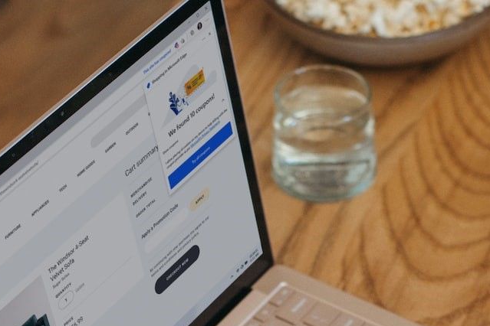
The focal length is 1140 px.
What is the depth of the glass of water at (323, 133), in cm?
115.9
